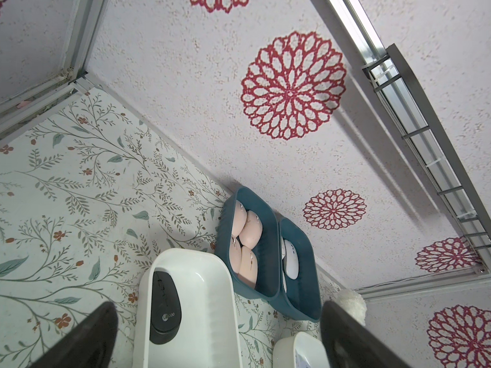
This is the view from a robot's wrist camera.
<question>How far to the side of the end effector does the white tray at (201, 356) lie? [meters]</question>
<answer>0.034 m left.</answer>
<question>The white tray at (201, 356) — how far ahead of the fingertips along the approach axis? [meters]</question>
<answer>0.143 m.</answer>
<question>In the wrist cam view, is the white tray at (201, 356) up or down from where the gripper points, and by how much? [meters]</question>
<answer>0.313 m down.</answer>
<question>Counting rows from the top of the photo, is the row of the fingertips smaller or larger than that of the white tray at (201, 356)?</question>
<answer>Smaller.</answer>
